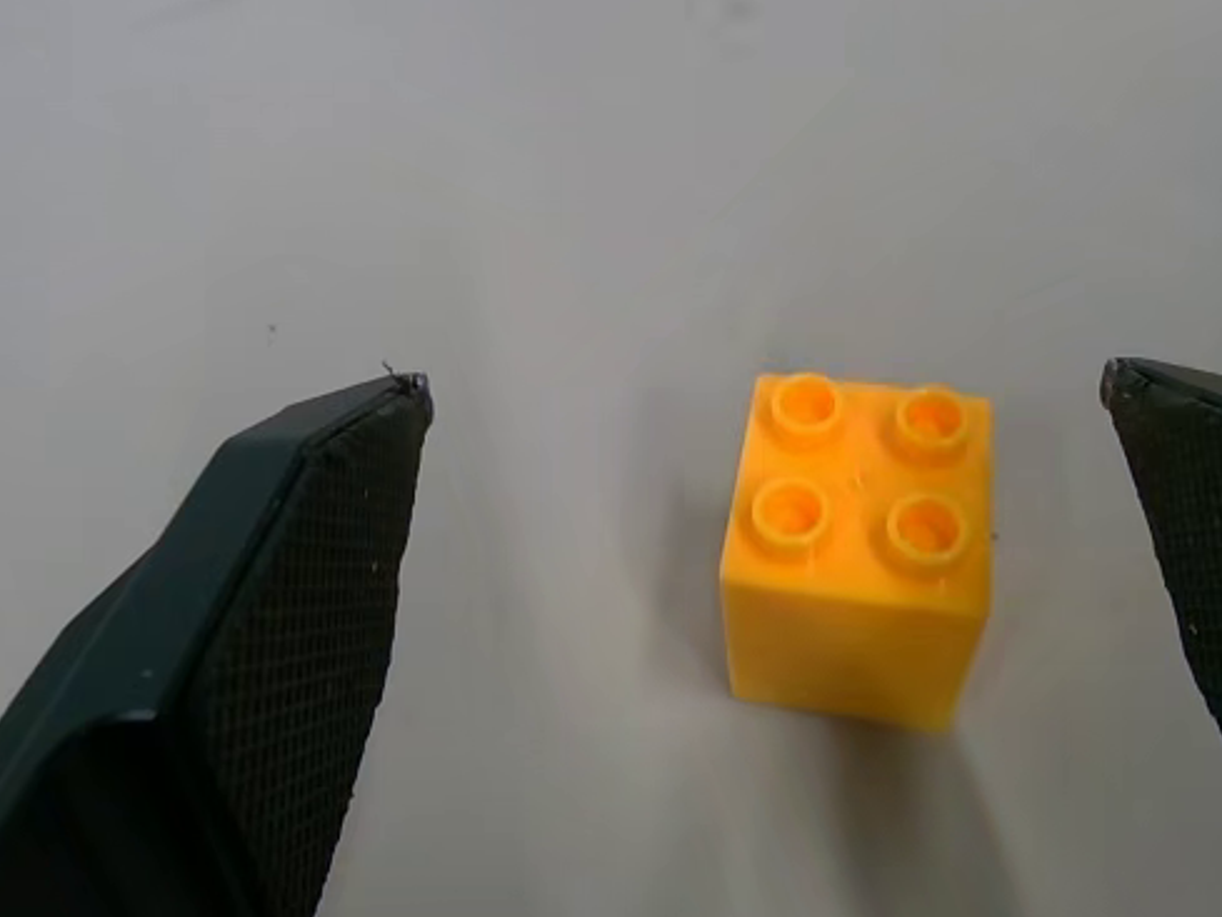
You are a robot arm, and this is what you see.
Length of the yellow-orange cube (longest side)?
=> Approximately 1.8 inches
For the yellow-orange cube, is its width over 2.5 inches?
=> Nope
